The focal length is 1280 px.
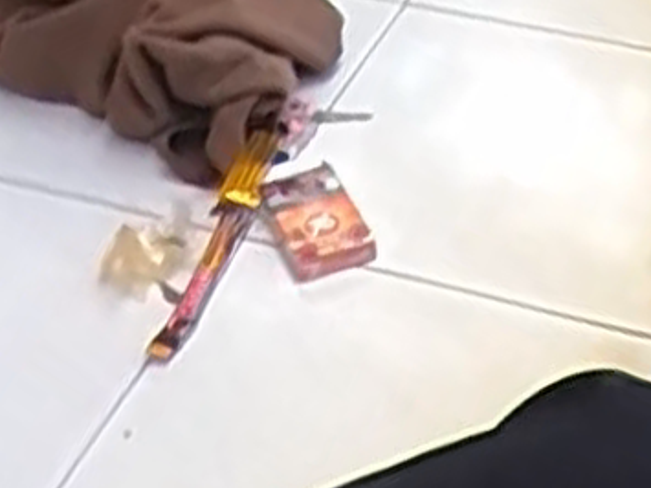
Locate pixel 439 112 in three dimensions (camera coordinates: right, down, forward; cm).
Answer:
(10.1, -11.7, 113.5)

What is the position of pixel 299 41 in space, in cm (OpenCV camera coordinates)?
(-1.9, -15.1, 96.0)

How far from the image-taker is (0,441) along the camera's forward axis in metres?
0.755

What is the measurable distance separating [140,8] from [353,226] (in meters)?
0.207

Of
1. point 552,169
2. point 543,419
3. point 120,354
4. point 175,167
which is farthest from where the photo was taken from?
point 552,169

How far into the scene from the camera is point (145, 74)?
87.6 centimetres

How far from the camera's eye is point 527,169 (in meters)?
1.113

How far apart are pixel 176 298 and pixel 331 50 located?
248 millimetres

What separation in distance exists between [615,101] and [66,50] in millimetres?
437

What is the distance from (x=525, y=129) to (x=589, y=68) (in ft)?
0.302

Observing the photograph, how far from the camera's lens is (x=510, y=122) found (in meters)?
1.103

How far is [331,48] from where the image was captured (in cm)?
98.1

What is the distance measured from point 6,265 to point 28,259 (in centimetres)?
1.4

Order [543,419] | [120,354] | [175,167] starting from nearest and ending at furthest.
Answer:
[543,419] < [120,354] < [175,167]

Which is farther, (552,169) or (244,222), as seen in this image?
(552,169)

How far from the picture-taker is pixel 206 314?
0.804 m

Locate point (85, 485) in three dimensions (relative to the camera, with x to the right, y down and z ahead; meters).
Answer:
(-0.132, 0.133, 0.732)

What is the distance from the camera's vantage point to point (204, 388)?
77.2 centimetres

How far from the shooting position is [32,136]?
98.5cm

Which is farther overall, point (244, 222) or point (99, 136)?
point (99, 136)

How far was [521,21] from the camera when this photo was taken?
3.476ft

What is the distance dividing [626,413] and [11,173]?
71.1cm

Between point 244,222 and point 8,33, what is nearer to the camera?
point 244,222
